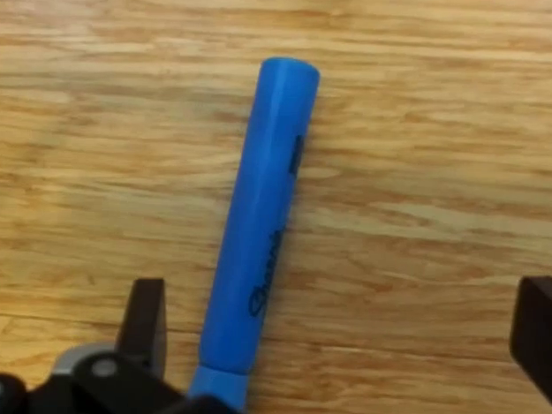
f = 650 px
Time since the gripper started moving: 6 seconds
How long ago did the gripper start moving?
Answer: 6 seconds ago
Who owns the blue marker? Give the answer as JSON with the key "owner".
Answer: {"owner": "can't tell from the photo"}
distance from camera to pixel (x=483, y=387)? In centimeters, please. Format: JSON
Answer: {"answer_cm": 19.0}
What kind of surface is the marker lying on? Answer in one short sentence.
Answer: It is lying on a light brown surface with a wood grain.
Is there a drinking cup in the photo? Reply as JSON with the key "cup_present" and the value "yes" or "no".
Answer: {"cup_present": "no"}
How far off is the blue Sharpie marker at (x=256, y=222) from whoever took this picture? In centimeters, please. Format: JSON
Answer: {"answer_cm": 18.3}
